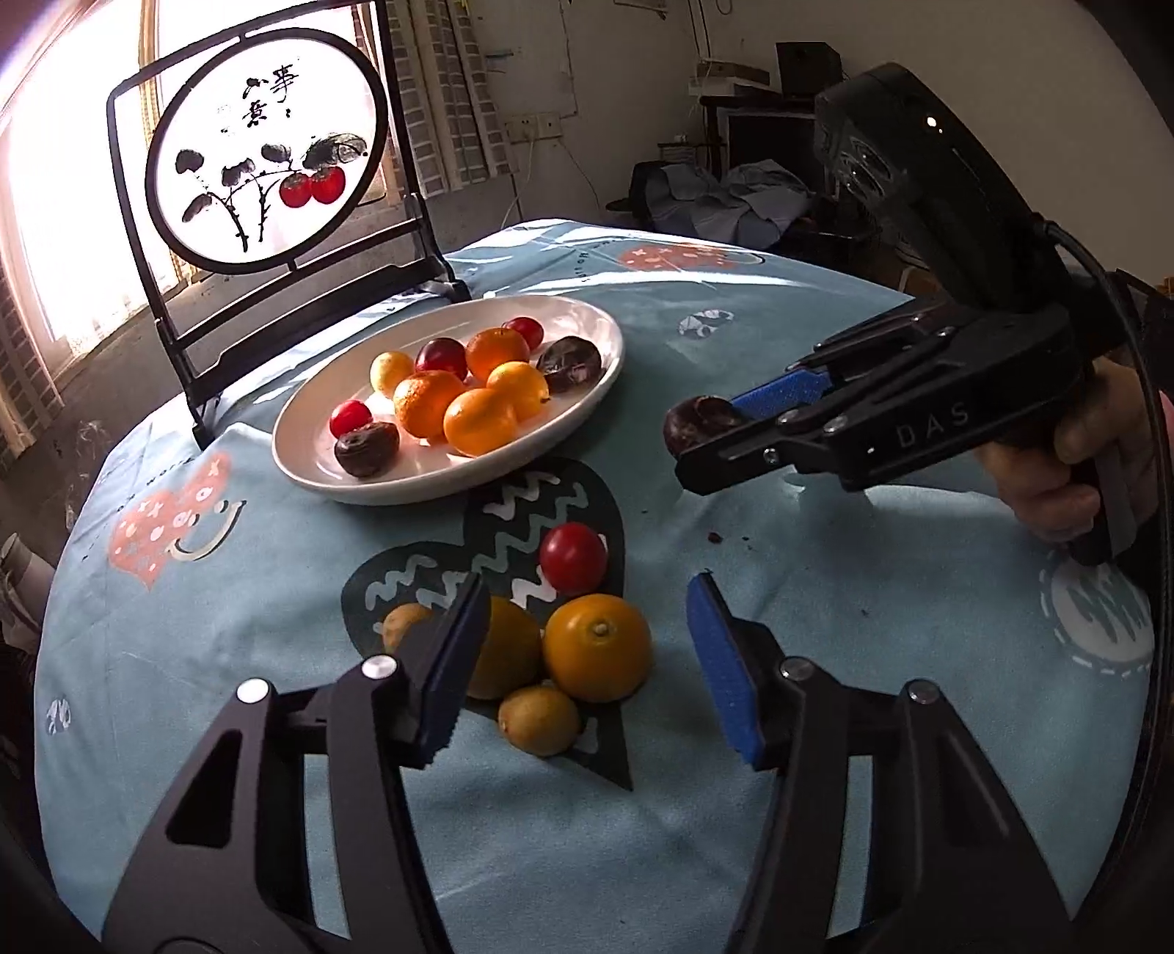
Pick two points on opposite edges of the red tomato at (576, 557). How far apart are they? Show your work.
Real size ≈ 2.8 cm
Edge pixels: (539, 567), (608, 550)
Size in pixels = √((608 − 539)² + (567 − 550)²) = 71 px
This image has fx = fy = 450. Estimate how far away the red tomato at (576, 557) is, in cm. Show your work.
Depth = focal length × real size ÷ size in pixels = 450 × 2.8 ÷ 71 = 17.7 cm
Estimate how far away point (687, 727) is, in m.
0.133
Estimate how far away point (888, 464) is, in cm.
9.5
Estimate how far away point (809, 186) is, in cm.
108.8
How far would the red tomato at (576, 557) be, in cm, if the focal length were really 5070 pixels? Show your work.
Depth = focal length × real size ÷ size in pixels = 5070 × 2.8 ÷ 71 = 199.9 cm
